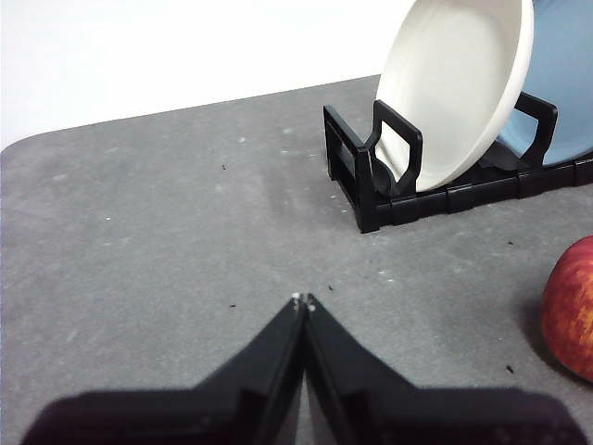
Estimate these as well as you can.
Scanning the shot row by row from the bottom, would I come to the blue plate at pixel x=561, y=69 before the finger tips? No.
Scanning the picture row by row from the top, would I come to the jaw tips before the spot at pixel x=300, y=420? Yes.
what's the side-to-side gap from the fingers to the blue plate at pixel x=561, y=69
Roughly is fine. Right by 25 centimetres.
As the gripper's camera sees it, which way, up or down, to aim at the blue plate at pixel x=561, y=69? Up.
